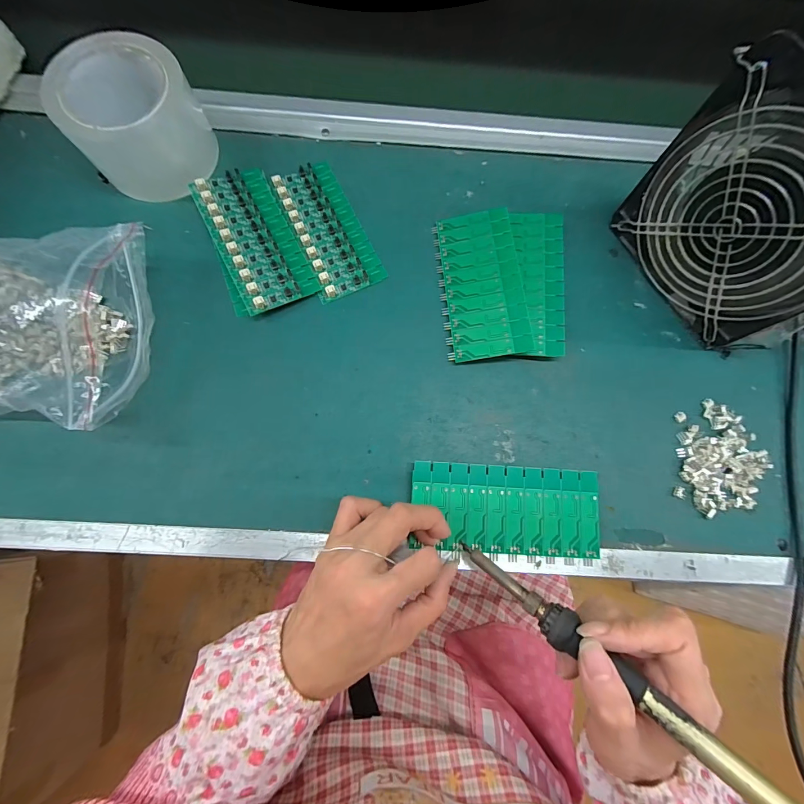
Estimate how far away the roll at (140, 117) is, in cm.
29.6
